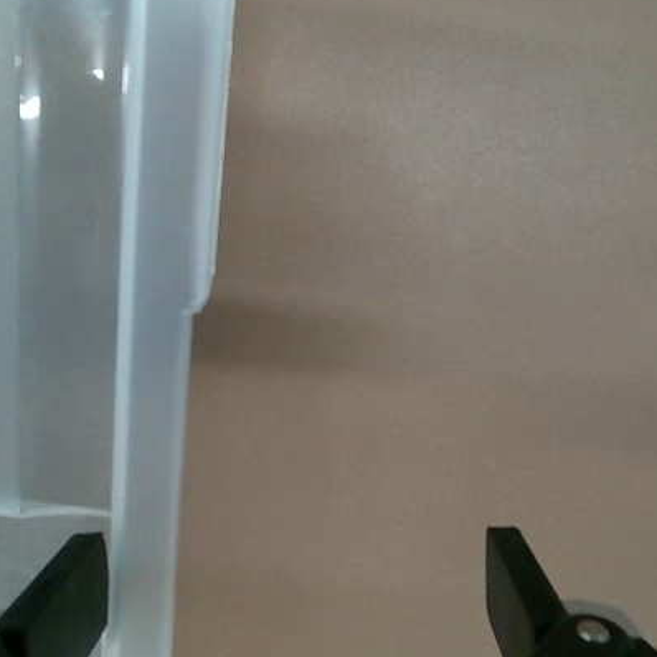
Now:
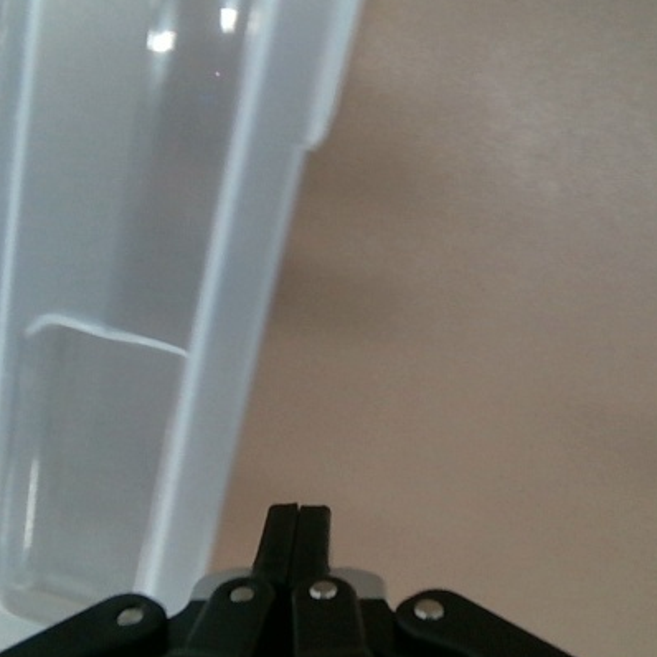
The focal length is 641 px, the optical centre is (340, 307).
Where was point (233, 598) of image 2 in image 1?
on the gripper
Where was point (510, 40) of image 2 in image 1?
[396, 110]
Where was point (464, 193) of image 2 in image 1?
[378, 260]
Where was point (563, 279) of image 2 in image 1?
[487, 326]
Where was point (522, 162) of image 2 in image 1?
[428, 222]
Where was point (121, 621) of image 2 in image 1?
on the gripper
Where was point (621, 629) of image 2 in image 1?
hidden
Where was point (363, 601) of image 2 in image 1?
on the gripper
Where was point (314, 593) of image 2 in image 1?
on the gripper
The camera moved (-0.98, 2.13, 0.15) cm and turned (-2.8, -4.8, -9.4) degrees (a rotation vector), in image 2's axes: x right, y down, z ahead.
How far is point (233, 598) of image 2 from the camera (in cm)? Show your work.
In image 1: it moves with the camera, so can't triangulate
Depth ~ 11.5 cm
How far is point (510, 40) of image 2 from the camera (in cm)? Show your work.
In image 1: (396, 110)
Lens distortion: small
With the camera's turn undone = (396, 110) rotated by (2.8, 4.8, 9.4) degrees = (487, 89)
Disparity in y = 89 - 40 = 49 px
Pixels from centre = 89 - 307 = -218 px
Depth = (focal length * move down - pixels from centre * move ahead) / disparity = (641 * 2.13 - (-218) * 0.15) / 49 = (1365.33 - (-32.7)) / 49 = 1398.03 / 49 = 28.5 cm
